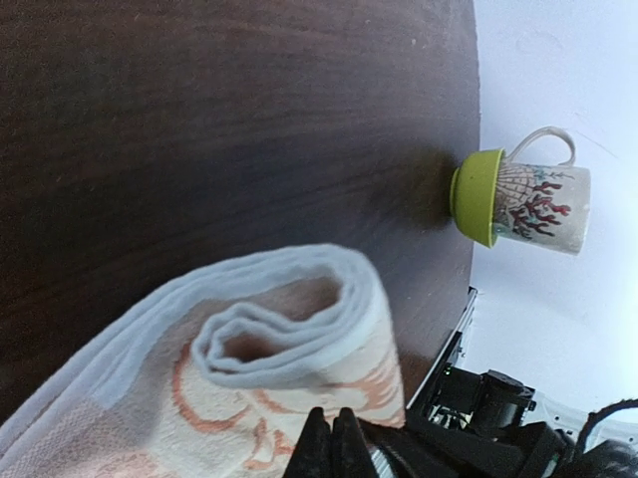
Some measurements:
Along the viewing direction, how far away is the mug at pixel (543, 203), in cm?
27.1 centimeters
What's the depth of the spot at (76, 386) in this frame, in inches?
2.8 inches
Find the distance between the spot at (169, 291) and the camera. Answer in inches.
3.7 inches
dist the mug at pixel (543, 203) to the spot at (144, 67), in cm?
32.2 centimeters
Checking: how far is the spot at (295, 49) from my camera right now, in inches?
5.0 inches
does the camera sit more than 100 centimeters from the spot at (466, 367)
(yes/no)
No
